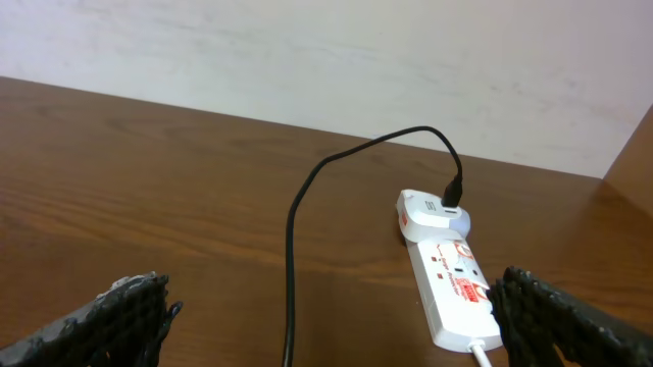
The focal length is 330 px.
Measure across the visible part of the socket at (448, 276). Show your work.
Real size ≈ 6.6 cm
Edge pixels: (417, 286), (480, 268)
Apparent size = sqrt((480 - 417)^2 + (286 - 268)^2) = 66 px
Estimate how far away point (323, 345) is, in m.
0.254
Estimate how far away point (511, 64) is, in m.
0.552
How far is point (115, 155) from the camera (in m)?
0.442
